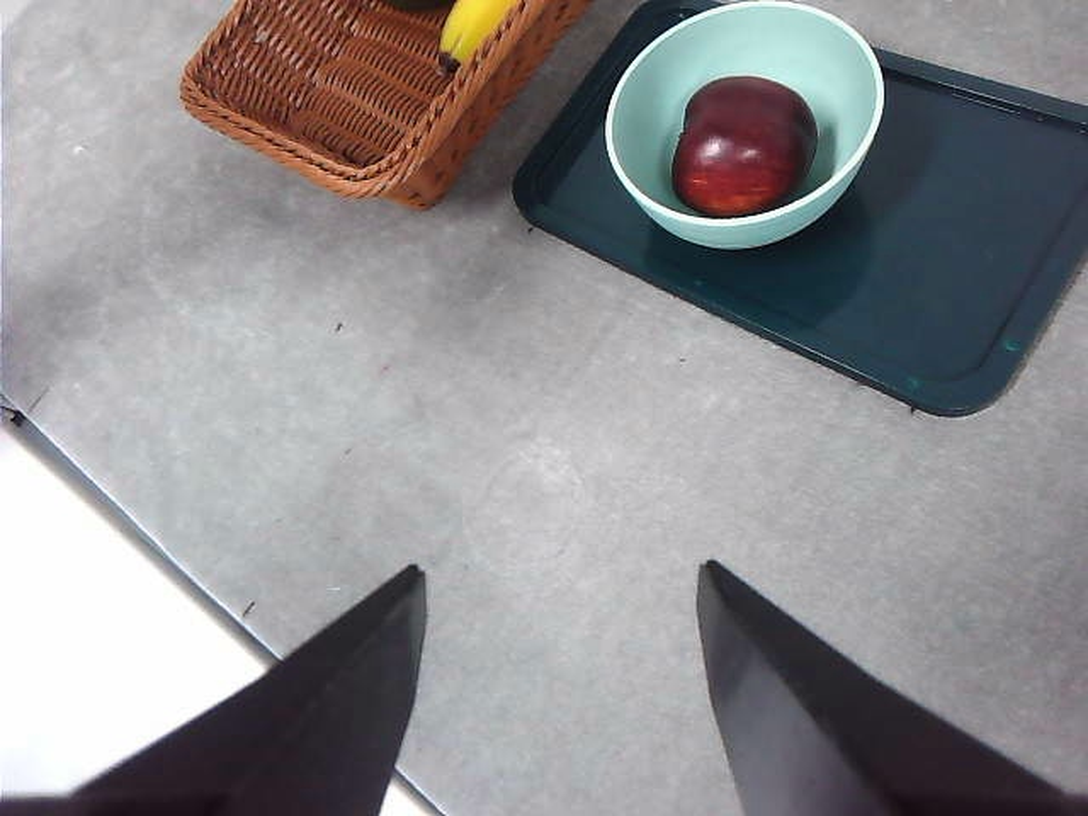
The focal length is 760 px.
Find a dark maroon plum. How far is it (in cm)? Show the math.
Pixel: (742, 143)
Edges: (677, 147), (813, 147)
Size in the image = 813 − 677 = 136 px
Real size ≈ 6.0 cm
Distance = focal length × real size ÷ size in the image = 760 × 6.0 ÷ 136 = 33.5 cm
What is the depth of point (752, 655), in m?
0.09
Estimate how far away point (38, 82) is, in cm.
61.3
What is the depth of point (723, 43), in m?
0.37
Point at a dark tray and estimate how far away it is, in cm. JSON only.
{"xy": [954, 255], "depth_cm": 34.6}
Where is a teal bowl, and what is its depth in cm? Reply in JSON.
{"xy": [815, 67], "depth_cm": 35.6}
